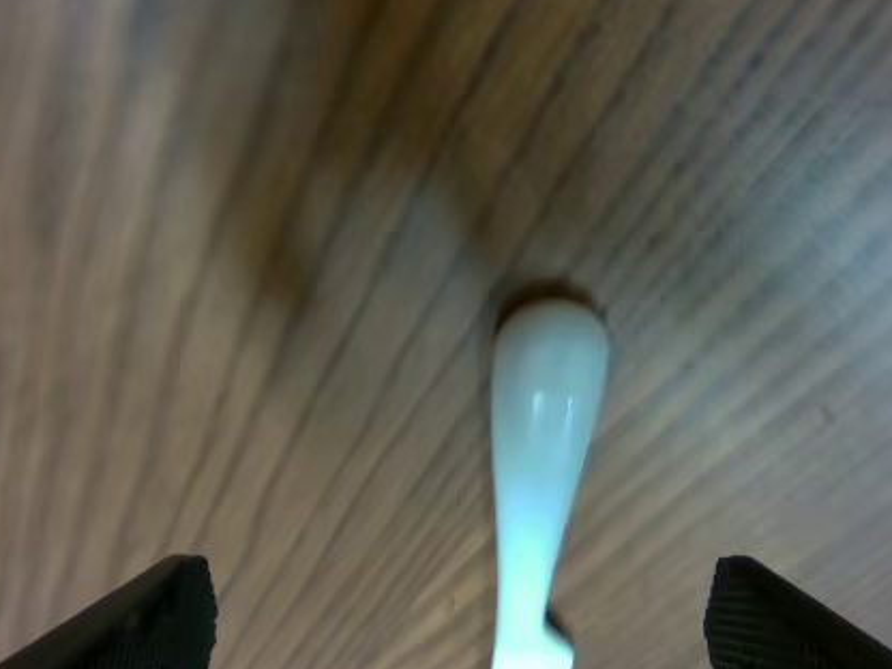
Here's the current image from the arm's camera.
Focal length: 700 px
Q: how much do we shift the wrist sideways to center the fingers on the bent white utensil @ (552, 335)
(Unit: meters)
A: Right by 0.019 meters
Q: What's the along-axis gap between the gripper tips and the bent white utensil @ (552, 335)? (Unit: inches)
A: 1.9 inches
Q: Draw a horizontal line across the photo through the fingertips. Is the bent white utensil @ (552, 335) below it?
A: No
